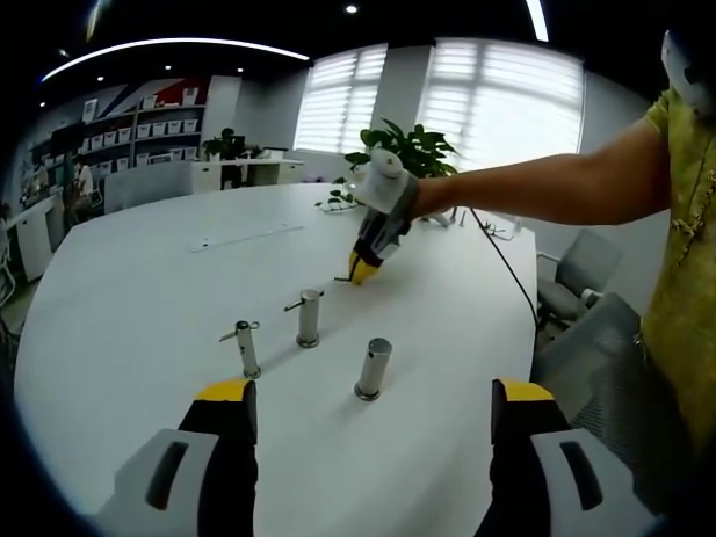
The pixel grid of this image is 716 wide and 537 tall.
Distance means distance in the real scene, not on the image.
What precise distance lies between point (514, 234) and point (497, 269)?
2.456 ft

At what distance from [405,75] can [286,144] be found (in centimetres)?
252.5

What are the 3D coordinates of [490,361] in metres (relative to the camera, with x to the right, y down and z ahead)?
(0.171, 0.120, 0.267)

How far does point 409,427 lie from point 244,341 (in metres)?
0.163

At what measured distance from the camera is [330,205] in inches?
33.72

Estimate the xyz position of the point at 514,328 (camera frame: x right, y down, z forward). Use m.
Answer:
(0.260, 0.100, 0.339)

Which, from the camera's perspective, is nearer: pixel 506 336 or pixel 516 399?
pixel 516 399

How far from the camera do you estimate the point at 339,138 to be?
3.134 m

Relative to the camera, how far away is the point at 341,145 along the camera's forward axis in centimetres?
313.3

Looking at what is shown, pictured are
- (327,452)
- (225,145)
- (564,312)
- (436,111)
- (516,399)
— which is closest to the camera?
(516,399)

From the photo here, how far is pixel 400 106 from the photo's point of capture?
2339 millimetres

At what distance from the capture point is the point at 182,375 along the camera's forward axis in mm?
180

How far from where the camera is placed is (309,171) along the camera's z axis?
11.774ft

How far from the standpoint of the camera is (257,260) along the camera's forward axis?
0.414 meters

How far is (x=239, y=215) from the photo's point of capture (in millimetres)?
640

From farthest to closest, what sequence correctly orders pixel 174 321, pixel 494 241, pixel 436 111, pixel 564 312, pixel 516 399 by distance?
1. pixel 436 111
2. pixel 564 312
3. pixel 494 241
4. pixel 174 321
5. pixel 516 399

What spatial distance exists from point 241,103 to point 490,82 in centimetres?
486.3

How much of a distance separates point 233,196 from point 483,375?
3.180 ft

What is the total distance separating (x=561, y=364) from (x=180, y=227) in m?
0.816

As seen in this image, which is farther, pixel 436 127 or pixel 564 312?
pixel 436 127

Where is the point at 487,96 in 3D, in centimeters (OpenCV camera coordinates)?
(123.7, -169.8, 170.2)

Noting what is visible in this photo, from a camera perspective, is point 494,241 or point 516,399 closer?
point 516,399

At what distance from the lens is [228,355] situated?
0.722 feet
